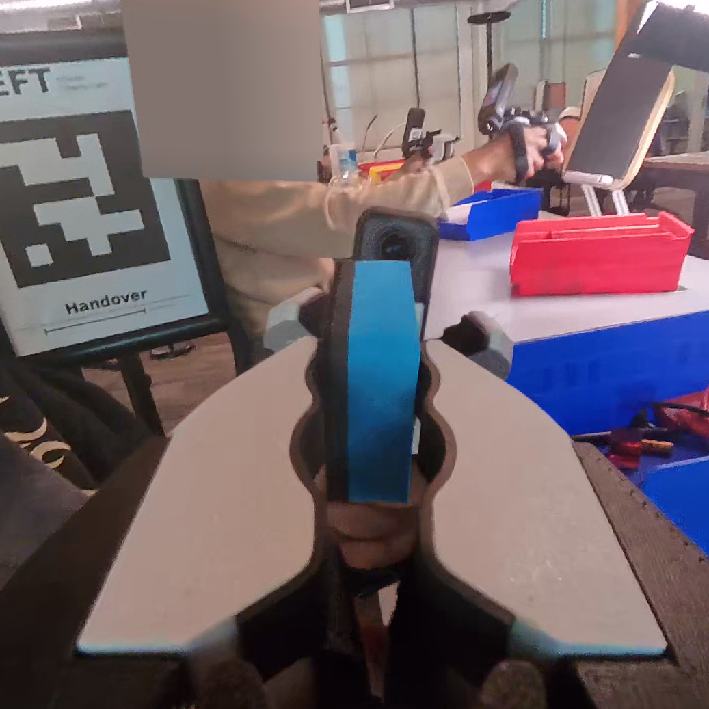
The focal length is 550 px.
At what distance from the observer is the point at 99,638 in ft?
0.21

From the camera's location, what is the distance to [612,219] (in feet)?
3.62

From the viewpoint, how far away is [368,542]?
0.24m

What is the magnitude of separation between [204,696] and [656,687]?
0.160ft

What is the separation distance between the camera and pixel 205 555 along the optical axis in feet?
0.24

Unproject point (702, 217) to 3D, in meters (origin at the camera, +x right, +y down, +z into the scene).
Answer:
(1.977, -0.762, 3.096)

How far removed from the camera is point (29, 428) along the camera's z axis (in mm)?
355

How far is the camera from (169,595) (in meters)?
0.07

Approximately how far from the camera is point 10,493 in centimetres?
29.5

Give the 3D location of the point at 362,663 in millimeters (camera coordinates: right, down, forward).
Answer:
(5, 177, 305)

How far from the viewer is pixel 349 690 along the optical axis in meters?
0.29

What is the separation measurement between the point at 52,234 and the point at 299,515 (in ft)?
1.94

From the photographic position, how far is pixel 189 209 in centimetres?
61.4

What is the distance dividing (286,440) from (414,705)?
0.25m

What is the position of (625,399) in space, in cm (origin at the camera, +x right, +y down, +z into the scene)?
(26.3, 4.6, 52.2)
